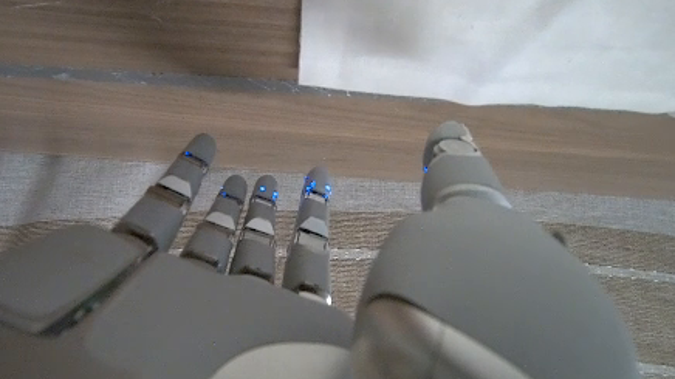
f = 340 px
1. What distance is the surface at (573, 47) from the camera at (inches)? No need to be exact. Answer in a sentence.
Along the camera's viewing axis, the surface at (573, 47) is 7 in out.
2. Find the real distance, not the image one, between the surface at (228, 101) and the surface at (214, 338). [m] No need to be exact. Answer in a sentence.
Taking depth into account, the surface at (228, 101) and the surface at (214, 338) are 0.21 m apart.
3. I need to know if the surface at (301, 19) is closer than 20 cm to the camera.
Yes.
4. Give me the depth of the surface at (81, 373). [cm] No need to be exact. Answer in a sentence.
The distance between the lens and the surface at (81, 373) is 5 cm.
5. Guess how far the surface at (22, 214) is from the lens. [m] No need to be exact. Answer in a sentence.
Relative to the camera, the surface at (22, 214) sits at a depth of 0.43 m.
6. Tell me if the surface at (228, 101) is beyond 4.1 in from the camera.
Yes.
